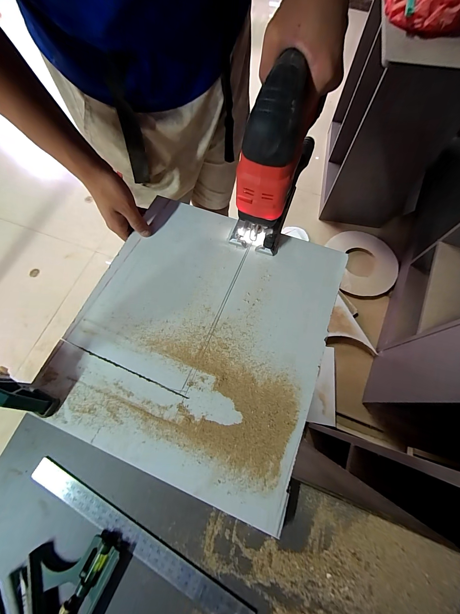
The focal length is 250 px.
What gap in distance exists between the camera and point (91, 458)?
1.059ft

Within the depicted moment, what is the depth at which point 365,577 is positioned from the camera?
27.6 centimetres

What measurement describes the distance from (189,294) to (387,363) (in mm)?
946

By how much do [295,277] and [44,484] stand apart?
0.441 meters

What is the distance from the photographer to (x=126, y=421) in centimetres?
31.9

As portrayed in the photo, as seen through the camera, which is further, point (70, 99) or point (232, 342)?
point (70, 99)

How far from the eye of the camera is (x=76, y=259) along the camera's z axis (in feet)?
4.257

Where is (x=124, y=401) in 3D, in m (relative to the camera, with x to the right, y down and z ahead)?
(-0.140, 0.126, 0.328)

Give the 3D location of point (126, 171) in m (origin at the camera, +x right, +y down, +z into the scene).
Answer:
(-0.206, -0.271, 0.494)

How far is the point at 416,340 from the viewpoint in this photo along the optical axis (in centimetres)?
85.3

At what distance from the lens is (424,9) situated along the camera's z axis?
2.389 feet

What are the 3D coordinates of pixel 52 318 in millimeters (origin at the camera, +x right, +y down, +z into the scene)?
(-855, 54, 1189)

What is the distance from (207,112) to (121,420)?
1.747 feet

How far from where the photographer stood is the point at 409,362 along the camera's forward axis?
85.3 centimetres

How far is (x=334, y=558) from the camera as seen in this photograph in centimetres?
28.1

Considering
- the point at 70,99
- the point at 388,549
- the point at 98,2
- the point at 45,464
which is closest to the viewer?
the point at 98,2

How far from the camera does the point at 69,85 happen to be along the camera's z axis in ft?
1.325

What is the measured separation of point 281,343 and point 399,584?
291 millimetres

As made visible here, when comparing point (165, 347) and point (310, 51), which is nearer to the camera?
point (310, 51)

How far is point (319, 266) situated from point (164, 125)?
1.194 ft

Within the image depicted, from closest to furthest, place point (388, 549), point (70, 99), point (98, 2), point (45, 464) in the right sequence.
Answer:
point (98, 2), point (388, 549), point (45, 464), point (70, 99)

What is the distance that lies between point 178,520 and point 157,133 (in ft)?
1.923
